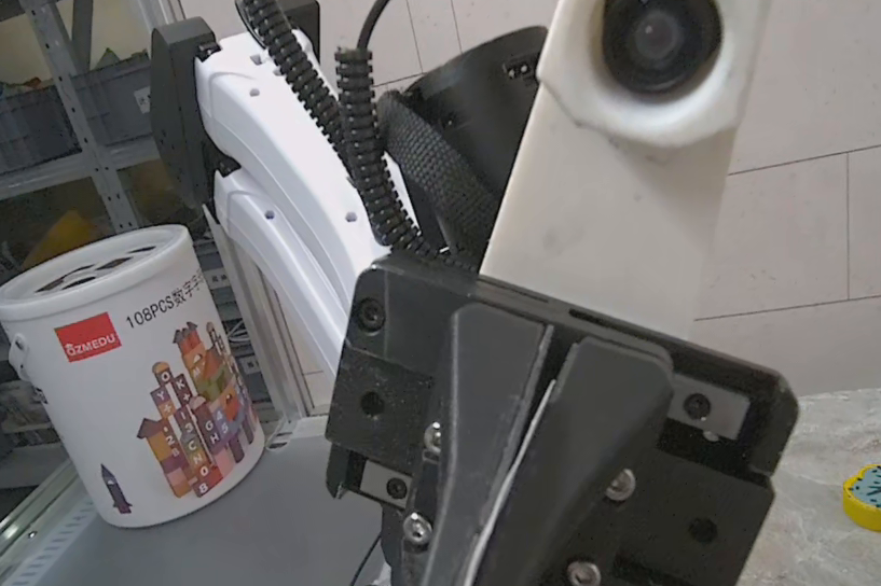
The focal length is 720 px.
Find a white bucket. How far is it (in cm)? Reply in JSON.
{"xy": [108, 320], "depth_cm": 61.7}
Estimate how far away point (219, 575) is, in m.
0.604
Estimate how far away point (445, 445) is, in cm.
12.9
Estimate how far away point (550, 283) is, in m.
0.156
